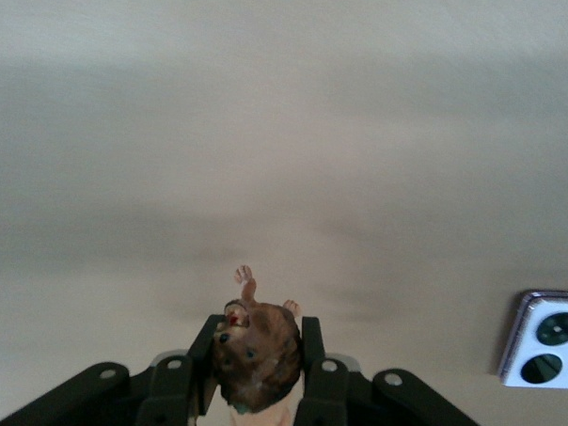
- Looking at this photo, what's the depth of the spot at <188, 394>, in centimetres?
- 10.0 cm
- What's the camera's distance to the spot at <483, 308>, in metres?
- 0.280 m
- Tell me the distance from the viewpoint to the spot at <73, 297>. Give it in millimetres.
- 286 mm
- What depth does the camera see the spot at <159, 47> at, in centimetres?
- 21.4 cm
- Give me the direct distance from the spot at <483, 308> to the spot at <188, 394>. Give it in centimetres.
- 25.6 cm
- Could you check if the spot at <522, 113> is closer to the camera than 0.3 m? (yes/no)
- yes
